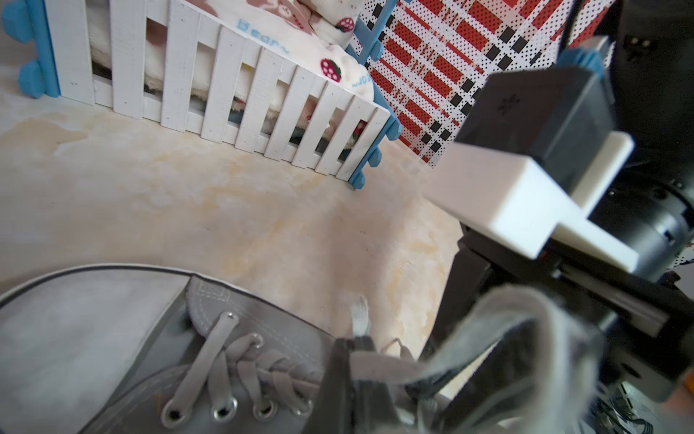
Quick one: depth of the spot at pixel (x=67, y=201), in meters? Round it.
0.15

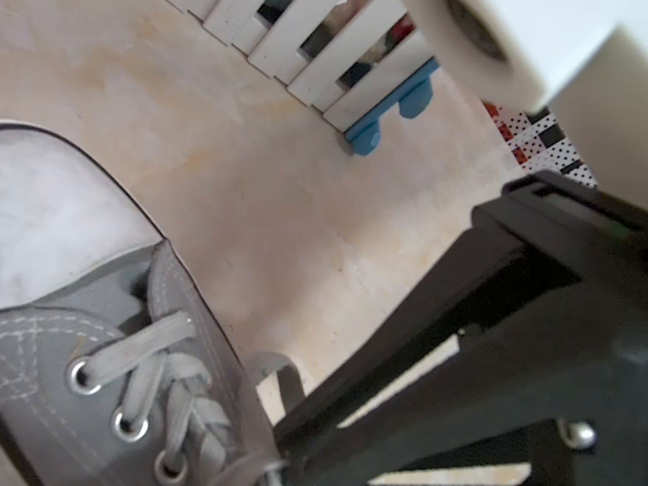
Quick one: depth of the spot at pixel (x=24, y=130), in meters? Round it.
0.14

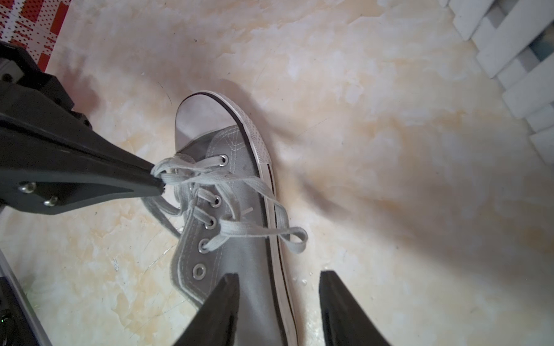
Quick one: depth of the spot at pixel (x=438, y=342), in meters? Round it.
0.14

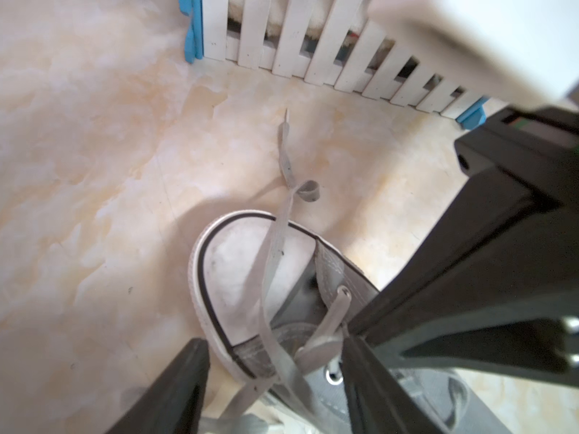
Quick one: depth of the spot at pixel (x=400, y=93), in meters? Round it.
0.25

